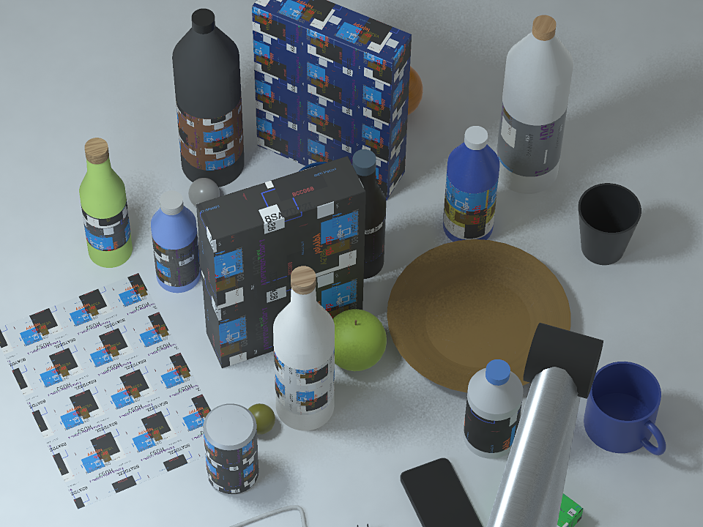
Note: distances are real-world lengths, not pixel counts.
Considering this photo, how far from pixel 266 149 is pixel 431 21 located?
334mm

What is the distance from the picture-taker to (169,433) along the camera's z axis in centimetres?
291.6

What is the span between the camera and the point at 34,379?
2.96m

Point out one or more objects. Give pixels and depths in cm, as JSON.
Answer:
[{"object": "ball", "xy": [203, 190], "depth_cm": 308.4}, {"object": "can", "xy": [231, 449], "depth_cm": 276.9}]

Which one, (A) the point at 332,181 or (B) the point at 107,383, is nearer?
(A) the point at 332,181

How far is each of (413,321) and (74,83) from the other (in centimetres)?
62.8

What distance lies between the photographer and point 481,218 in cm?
303.7

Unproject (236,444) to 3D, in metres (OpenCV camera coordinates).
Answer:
(-0.140, 0.221, 2.769)

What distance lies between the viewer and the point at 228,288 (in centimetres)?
282.6

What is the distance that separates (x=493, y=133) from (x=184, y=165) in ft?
1.44

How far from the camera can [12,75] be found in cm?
324.6

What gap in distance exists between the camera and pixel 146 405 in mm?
2940

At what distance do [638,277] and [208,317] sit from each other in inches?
23.16

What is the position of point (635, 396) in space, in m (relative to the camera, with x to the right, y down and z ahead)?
(0.370, 0.173, 2.946)

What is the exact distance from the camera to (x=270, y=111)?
309.7 cm

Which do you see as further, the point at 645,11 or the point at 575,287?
the point at 645,11

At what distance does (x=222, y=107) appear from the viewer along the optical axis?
118.01 inches

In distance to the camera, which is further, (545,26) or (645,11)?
(645,11)
